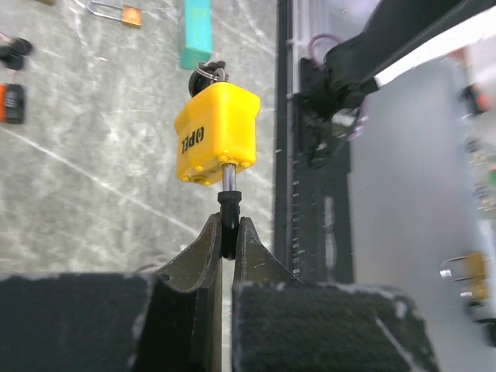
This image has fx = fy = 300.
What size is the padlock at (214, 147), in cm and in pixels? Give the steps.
Physical size ≈ 5.0 cm
Edge pixels: (211, 184), (220, 82)
Size in pixels = √((220 - 211)² + (184 - 82)²) = 102 px
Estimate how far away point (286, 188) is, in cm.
50.8
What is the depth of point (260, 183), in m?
0.484
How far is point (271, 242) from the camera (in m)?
0.467
